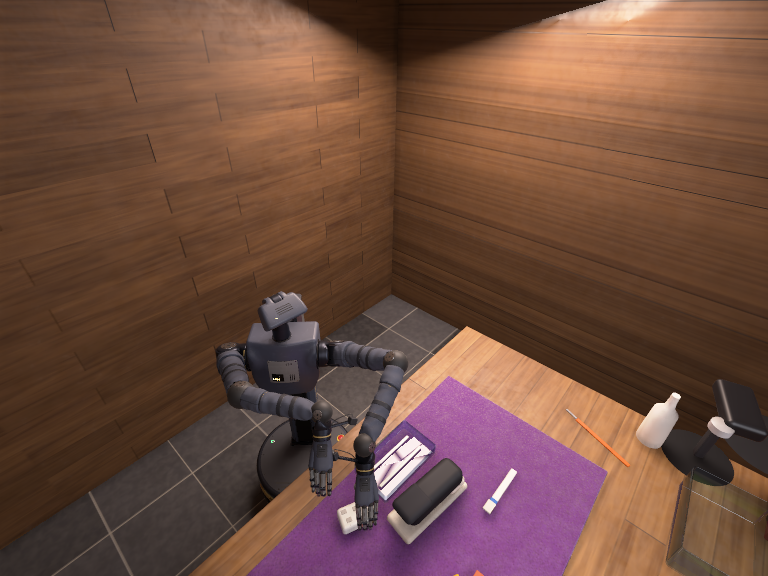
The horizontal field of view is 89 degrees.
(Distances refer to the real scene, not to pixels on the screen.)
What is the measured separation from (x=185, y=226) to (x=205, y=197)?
0.614 feet

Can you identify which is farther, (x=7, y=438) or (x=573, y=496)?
(x=7, y=438)

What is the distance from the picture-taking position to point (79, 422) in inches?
81.23

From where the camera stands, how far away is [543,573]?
1285 millimetres

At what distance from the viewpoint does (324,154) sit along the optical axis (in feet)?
8.527

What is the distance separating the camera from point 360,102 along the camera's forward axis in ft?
8.724

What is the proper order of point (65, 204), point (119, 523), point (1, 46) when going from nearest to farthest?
1. point (1, 46)
2. point (65, 204)
3. point (119, 523)

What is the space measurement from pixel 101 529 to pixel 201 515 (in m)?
0.510

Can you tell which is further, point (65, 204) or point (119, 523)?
point (119, 523)

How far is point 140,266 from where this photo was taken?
6.530ft

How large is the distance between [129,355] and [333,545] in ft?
5.008

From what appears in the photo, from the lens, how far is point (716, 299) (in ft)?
6.846

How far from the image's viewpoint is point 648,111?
1.945 m

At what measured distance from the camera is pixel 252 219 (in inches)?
93.59

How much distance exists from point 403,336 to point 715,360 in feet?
6.787

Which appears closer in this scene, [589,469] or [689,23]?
[589,469]

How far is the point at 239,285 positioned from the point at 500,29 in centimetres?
216.5

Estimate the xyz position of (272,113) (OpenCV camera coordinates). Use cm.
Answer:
(-62.7, -98.2, 220.9)

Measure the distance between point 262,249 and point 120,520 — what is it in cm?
169.0

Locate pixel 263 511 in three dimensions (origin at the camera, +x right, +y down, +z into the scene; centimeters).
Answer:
(-44.5, 82.5, 144.9)

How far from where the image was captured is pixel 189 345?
2.386 metres

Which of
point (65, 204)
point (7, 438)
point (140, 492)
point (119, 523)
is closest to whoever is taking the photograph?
point (65, 204)

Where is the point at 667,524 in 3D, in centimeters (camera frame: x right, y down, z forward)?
(103.0, 86.0, 142.7)
